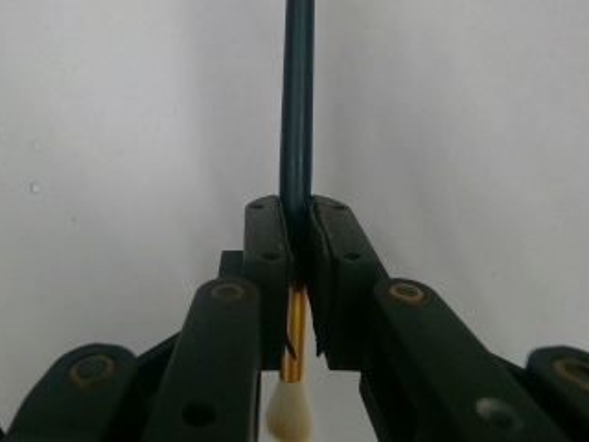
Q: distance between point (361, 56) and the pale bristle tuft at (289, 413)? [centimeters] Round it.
My estimate is 12 centimeters.

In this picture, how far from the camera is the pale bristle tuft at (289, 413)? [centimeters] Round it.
Estimated at 9 centimeters.

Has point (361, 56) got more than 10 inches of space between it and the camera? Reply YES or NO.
NO

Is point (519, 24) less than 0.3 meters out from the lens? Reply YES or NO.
YES

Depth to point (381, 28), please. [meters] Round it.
I'd say 0.14 meters.

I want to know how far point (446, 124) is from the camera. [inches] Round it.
Roughly 6 inches from the viewpoint.

